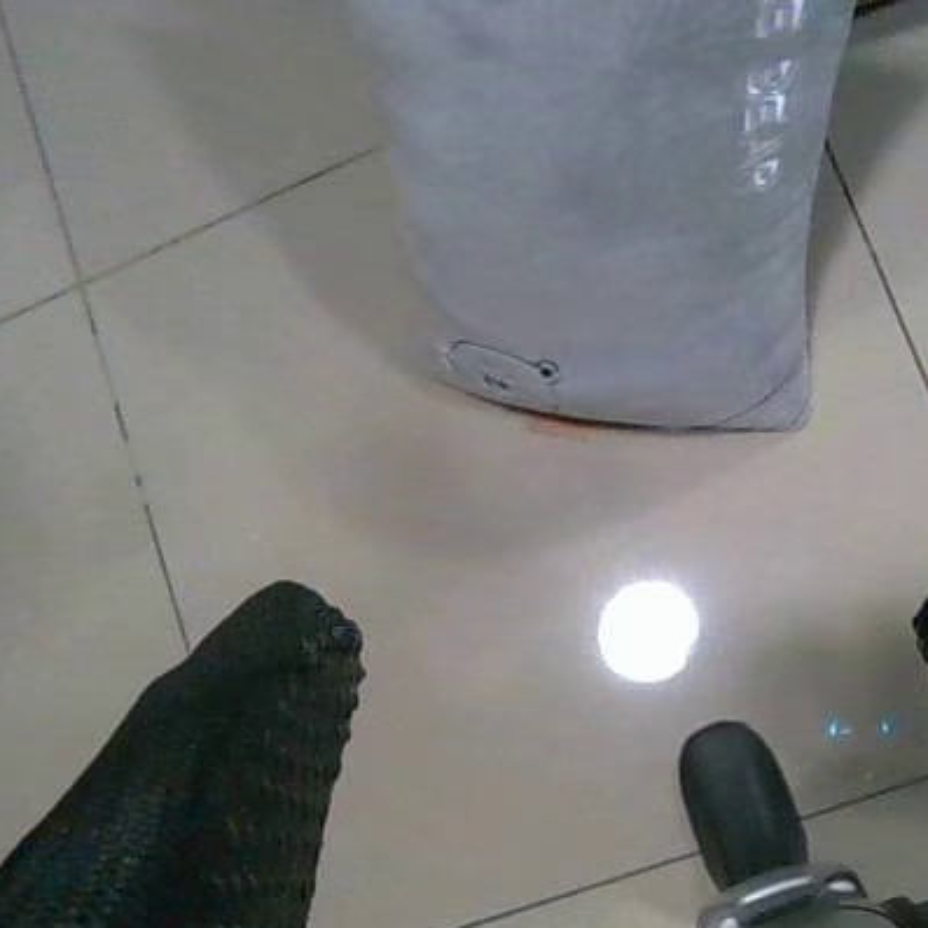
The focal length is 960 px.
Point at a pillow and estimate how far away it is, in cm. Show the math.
Location: (601, 211)
Opposite edges: (405, 216), (812, 216)
Size in the image = 812 - 405 = 407 px
Actual size ≈ 22.7 cm
Distance = focal length × actual size / size in the image = 960 × 22.7 / 407 = 53.5 cm
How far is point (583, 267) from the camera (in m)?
0.529
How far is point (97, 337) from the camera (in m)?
0.795
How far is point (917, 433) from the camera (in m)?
0.640
